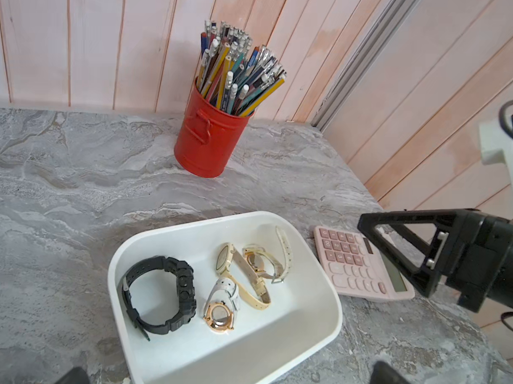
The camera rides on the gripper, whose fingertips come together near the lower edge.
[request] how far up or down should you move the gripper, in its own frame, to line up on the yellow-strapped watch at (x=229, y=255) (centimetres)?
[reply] Down 10.5 centimetres.
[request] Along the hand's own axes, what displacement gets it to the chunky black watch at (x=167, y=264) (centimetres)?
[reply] Left 6.7 centimetres; down 9.3 centimetres; forward 18.8 centimetres.
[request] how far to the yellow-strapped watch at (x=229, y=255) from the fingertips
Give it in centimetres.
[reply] 24.5 centimetres.
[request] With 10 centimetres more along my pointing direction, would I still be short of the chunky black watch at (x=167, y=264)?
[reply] Yes.
